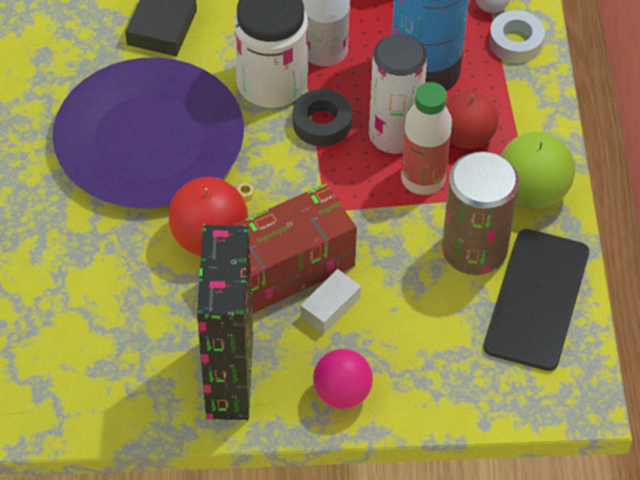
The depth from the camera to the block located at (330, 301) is 1.77m.
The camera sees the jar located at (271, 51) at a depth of 1.85m.
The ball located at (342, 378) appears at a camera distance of 1.68m.
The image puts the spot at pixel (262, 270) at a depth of 1.73m.
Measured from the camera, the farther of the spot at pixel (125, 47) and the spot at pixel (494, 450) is the spot at pixel (125, 47).
